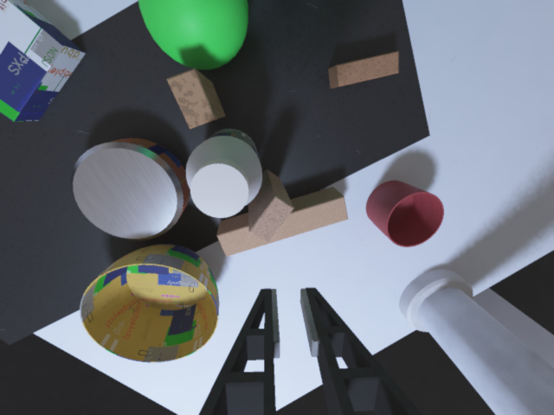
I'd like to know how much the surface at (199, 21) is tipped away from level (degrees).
24°.
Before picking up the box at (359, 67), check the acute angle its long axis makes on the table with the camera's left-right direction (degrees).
12°.
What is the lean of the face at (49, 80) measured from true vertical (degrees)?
0°.
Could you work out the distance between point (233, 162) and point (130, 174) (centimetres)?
10.6 centimeters.
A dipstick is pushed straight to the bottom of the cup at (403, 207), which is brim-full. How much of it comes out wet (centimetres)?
4.2 centimeters.
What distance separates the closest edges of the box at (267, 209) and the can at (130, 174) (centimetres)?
5.5 centimeters.
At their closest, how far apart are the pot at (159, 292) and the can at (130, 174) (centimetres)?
0.9 centimeters.
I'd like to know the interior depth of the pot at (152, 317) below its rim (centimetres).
5.2 centimeters.
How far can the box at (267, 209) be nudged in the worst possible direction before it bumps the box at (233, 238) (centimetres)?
0.6 centimeters.
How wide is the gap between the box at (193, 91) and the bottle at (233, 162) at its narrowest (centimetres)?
0.9 centimeters.
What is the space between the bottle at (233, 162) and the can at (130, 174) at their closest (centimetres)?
1.9 centimeters.
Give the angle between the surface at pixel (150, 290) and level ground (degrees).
0°.
